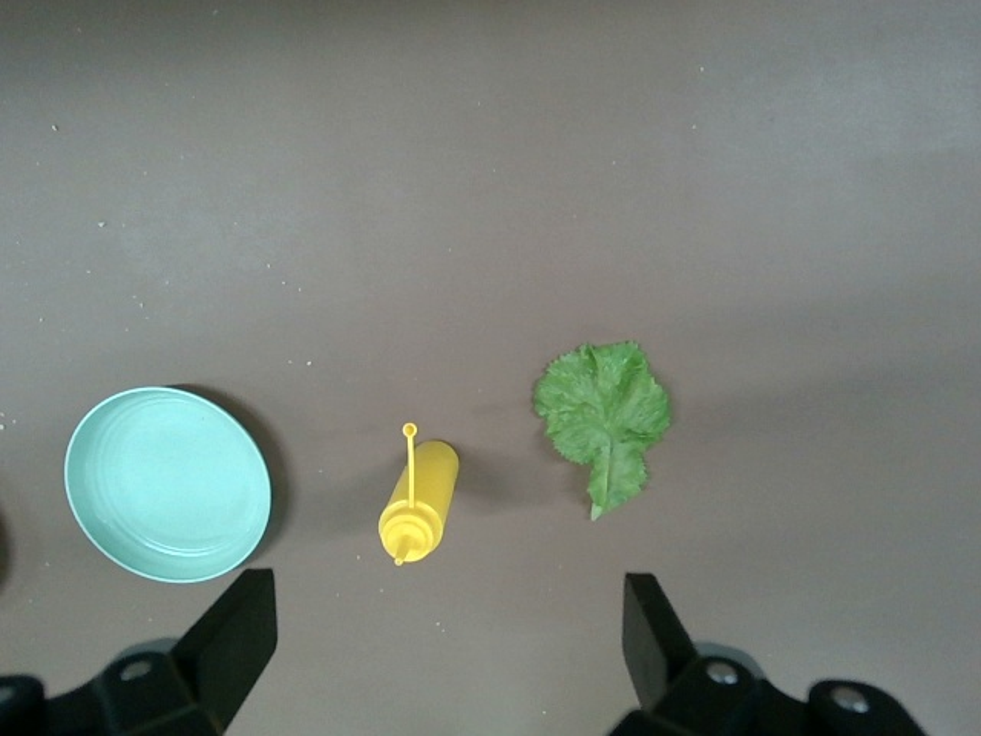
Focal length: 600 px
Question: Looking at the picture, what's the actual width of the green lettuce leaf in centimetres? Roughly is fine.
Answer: Roughly 11 cm

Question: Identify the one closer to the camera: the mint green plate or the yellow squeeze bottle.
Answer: The yellow squeeze bottle

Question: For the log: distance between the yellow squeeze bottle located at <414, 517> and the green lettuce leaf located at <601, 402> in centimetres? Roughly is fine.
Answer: Roughly 29 cm

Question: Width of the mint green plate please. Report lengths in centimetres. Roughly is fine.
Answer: Roughly 20 cm

